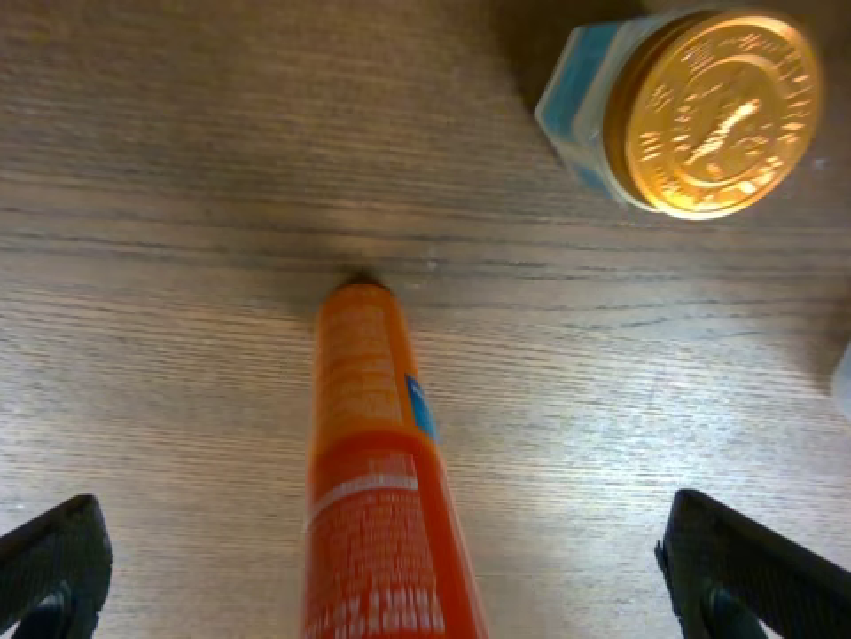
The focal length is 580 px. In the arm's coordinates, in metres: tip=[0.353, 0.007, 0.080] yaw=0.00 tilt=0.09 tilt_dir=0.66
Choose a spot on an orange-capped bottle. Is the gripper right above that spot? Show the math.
Orange-capped bottle: at (387, 584)
Going straight down, the gripper lands at: (385, 524)
Error right in the picture: about -0.001 m
Error up in the picture: about 0.005 m (measured in the arm's xy plane; from this camera angle, the point appears below the landing spot)
Picture right, in the arm's axes = (cos(yaw), sin(yaw)) = (cos(0.00), sin(0.00)) = (1.000, 0.000)
Picture up, in the arm's axes = (-sin(yaw), cos(yaw)) = (0.000, 1.000)
Move = error right * picture right + error up * picture up = -0.001 * (1.000, 0.000) + 0.005 * (0.000, 1.000) = (-0.001, 0.005) m
New position = tip + move = (0.353, 0.007) + (-0.001, 0.005) = (0.352, 0.012) m
Distance to move = sqrt((-0.001)^2 + 0.005^2) = 0.005 m
Lined up (within 0.02 m)? 0.005 < 0.02, so yes
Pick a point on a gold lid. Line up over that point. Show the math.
Gold lid: at (715, 103)
Going straight down, the gripper lands at: (385, 524)
Error right in the picture: about 0.065 m
Error up in the picture: about 0.064 m
Picture right, in the arm's axes = (cos(yaw), sin(yaw)) = (cos(0.00), sin(0.00)) = (1.000, 0.000)
Picture up, in the arm's axes = (-sin(yaw), cos(yaw)) = (0.000, 1.000)
Move = error right * picture right + error up * picture up = 0.065 * (1.000, 0.000) + 0.064 * (0.000, 1.000) = (0.065, 0.064) m
New position = tip + move = (0.353, 0.007) + (0.065, 0.064) = (0.418, 0.071) m
Distance to move = sqrt(0.065^2 + 0.064^2) = 0.091 m
Lined up before moving (within 0.02 m)? 0.091 >= 0.02, so no
